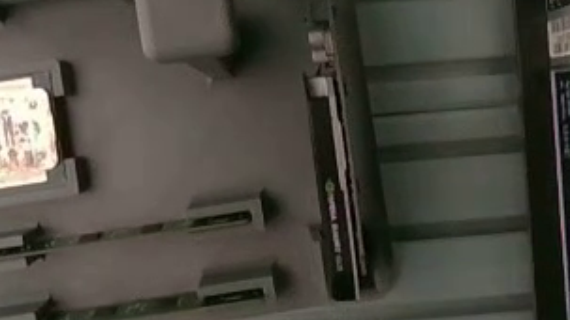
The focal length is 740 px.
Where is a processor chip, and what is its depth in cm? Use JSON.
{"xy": [6, 119], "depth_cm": 34.6}
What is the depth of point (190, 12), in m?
0.224
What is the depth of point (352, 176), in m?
0.289
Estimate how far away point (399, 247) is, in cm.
36.9
